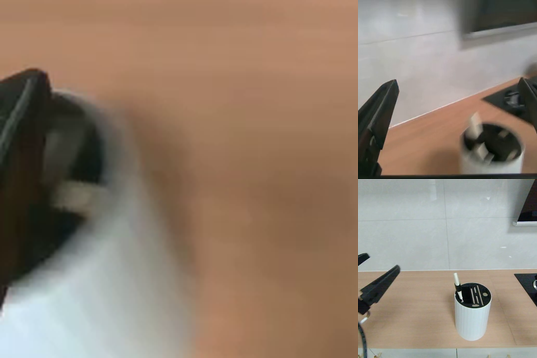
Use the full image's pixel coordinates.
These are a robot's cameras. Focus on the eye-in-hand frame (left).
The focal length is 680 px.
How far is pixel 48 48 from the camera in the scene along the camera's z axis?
2.679 ft

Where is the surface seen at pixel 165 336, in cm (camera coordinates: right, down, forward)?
(-0.8, 11.0, 49.5)

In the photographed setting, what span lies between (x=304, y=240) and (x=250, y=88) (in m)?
0.196

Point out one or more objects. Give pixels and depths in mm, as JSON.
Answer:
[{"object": "holder", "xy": [65, 290], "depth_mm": 377}]

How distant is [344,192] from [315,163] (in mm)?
43

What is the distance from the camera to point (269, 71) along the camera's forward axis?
0.713m

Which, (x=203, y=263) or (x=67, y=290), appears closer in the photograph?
(x=67, y=290)

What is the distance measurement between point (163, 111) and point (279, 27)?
6.69 inches

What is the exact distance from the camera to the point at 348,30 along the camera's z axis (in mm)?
730

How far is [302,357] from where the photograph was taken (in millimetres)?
517

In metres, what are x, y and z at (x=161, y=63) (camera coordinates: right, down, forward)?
(-0.018, -0.130, 0.760)

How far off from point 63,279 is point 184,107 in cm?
36.3

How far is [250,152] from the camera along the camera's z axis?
0.649 m

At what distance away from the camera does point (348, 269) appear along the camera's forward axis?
55.2 centimetres

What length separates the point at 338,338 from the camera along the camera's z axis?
1.700 feet

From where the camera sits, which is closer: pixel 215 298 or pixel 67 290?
pixel 67 290

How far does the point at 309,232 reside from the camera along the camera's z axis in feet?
1.909
